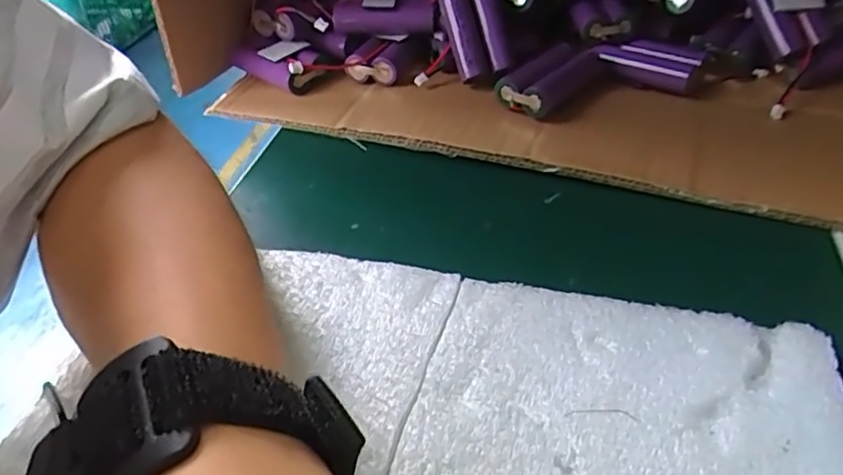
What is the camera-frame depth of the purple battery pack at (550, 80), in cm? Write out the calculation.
Edge pixels: (506, 106), (597, 52)
True span across the view: about 6.4 cm
Span in pixels = sqrt((597 - 506)^2 + (106 - 52)^2) = 106 px
Focal length: about 610 px
Distance = focal length * true span / span in pixels = 610 * 6.4 / 106 = 36.8 cm
